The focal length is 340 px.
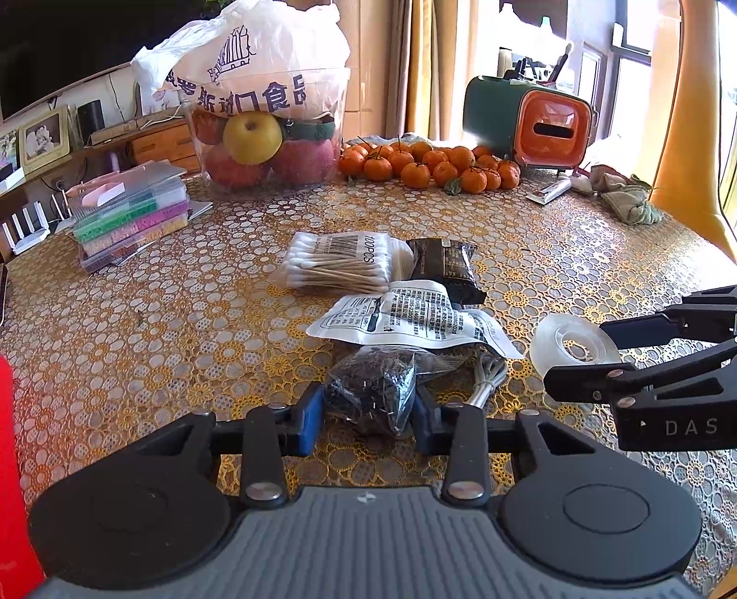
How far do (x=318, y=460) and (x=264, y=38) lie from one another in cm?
35.9

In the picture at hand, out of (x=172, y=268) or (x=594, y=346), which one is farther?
(x=172, y=268)

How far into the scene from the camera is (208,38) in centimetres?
23.2

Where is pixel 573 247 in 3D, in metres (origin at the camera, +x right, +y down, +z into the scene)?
(0.213, -0.061, 0.305)

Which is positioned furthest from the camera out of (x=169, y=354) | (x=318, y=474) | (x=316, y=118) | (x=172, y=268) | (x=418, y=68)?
(x=418, y=68)

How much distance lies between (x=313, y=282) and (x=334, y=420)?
105 mm

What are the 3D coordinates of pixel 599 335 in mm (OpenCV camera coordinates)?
(148, 18, 181)

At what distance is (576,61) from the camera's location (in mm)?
1465

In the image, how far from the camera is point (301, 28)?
0.27 m

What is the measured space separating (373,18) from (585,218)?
1.36 meters

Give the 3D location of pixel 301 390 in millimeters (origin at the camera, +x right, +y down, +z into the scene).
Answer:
(-34, 45, 179)

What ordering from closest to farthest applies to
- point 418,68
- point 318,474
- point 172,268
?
point 318,474 → point 172,268 → point 418,68

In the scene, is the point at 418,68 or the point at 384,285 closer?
the point at 384,285

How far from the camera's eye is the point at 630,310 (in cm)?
23.0

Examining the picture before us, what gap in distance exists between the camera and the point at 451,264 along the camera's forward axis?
223 millimetres

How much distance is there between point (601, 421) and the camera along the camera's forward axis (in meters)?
0.15

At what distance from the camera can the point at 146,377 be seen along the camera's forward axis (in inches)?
7.08

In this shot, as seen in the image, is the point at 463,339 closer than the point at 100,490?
No

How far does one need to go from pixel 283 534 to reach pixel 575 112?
2.063 ft

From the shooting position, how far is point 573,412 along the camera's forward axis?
0.16 meters

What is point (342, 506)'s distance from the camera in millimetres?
54

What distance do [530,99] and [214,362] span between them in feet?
1.67

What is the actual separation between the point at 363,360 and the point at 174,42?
32.4 cm
